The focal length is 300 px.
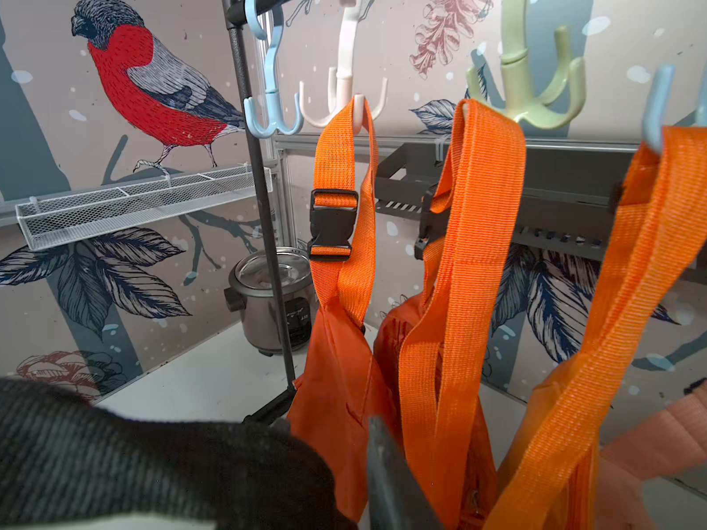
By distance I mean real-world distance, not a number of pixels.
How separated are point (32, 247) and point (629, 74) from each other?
84.3 cm

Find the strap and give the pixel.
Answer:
(335, 164)

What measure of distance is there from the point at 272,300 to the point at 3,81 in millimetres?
531

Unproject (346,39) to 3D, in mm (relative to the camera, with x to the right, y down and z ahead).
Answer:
(-7, -173, 244)

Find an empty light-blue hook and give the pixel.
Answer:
[272,114]

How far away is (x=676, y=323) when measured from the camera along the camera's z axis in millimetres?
449

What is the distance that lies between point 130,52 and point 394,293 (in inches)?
28.09

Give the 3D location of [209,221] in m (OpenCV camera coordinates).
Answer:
(-0.367, -0.103, 0.721)

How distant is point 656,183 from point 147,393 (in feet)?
2.488

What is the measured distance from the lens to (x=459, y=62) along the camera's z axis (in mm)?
502

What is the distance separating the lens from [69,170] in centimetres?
49.0

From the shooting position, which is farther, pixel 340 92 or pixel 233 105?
pixel 233 105

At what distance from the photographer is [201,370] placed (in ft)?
2.066

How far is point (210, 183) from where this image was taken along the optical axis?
64.1cm

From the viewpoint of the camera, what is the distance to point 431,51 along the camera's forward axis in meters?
0.520

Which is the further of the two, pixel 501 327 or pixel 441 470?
pixel 501 327

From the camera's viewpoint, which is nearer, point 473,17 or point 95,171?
point 473,17

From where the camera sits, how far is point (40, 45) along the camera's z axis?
0.428 metres

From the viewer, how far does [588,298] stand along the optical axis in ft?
1.649
